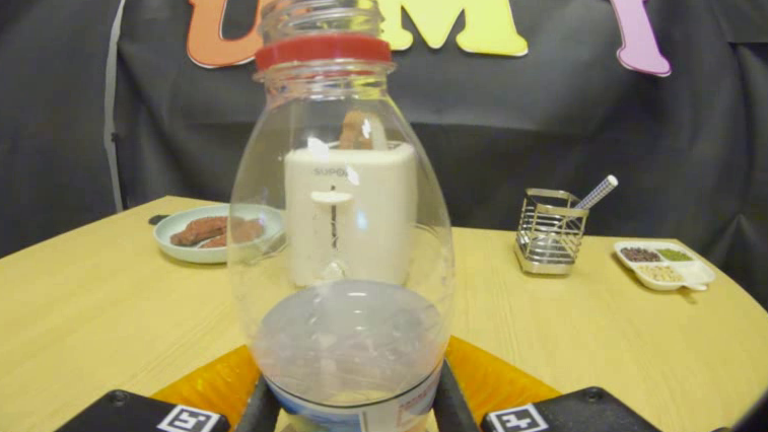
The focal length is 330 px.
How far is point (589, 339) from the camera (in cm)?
20.6
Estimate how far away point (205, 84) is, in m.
0.702
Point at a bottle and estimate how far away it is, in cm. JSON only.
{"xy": [342, 263], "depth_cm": 7.5}
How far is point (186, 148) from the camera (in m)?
0.753
